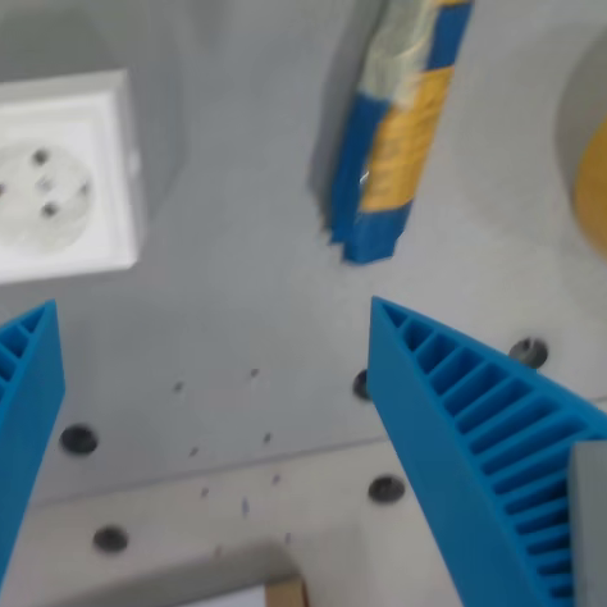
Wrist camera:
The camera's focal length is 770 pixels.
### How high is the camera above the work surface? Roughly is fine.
0.31 m

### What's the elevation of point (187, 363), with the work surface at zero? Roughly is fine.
0.00 m

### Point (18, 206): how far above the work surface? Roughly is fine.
0.03 m

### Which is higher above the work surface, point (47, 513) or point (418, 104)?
point (418, 104)

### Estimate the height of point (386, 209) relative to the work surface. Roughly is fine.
0.03 m

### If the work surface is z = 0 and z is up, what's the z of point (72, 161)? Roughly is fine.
0.05 m

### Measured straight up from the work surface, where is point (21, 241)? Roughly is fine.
0.05 m

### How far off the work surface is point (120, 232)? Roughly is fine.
0.05 m

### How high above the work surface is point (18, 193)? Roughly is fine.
0.03 m

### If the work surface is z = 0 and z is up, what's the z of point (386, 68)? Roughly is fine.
0.03 m

